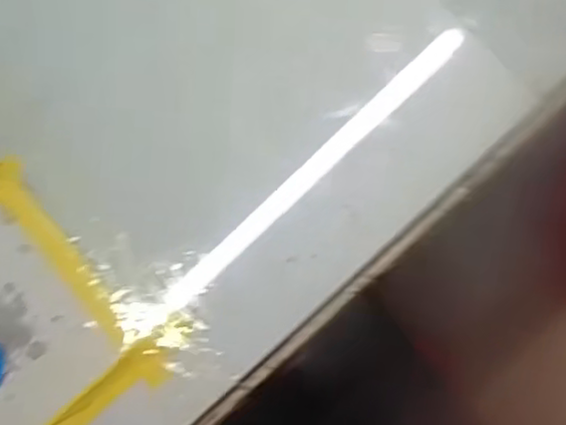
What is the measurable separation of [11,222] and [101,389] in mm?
100

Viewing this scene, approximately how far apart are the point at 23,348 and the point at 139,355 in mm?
62

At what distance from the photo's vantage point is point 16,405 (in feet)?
1.203

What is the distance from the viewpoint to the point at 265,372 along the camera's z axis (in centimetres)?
34.9

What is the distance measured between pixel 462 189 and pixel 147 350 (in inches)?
7.19

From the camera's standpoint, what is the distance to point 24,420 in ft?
1.198

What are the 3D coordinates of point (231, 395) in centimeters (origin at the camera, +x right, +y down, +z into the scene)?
(-2.6, 9.4, 35.2)

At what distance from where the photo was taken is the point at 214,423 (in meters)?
0.357

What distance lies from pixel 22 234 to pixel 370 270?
0.604 ft

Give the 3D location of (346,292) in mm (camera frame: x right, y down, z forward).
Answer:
(33, 41, 346)

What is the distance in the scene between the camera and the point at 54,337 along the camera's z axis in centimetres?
36.4

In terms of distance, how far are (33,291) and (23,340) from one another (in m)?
0.026

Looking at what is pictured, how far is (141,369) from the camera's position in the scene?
1.172ft

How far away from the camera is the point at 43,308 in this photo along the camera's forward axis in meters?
0.365

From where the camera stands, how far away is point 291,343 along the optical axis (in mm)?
349

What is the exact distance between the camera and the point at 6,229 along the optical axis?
1.212 feet

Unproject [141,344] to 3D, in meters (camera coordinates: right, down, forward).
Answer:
(-0.072, 0.068, 0.357)
